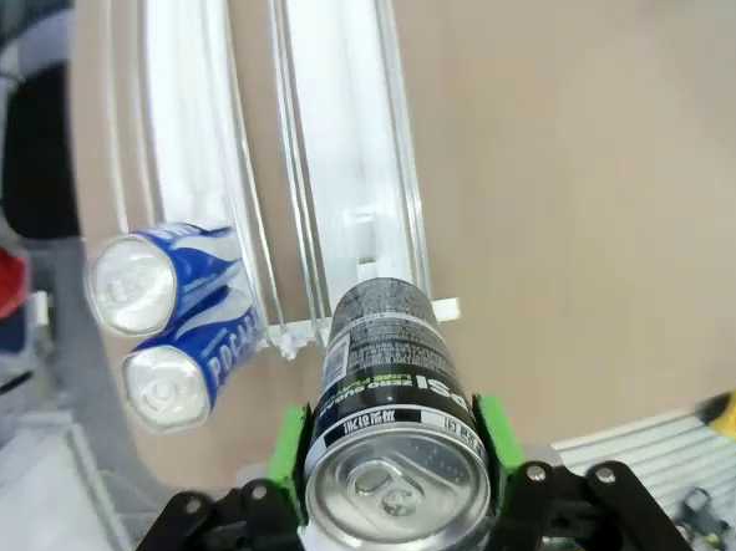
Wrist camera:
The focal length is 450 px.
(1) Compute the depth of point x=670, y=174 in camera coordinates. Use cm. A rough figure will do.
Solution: Roughly 33 centimetres.
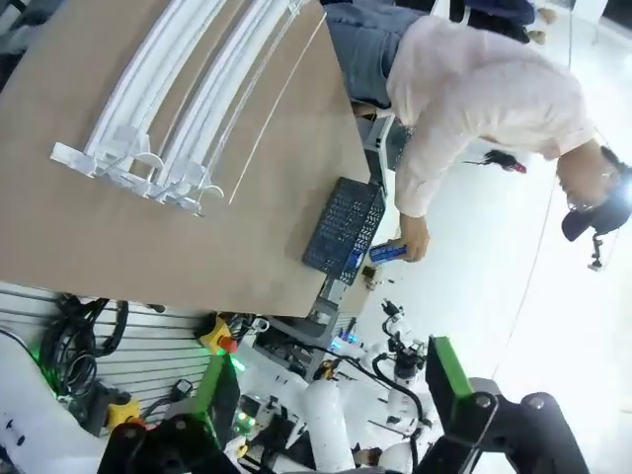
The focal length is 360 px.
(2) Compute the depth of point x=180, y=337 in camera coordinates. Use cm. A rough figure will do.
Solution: Roughly 84 centimetres.
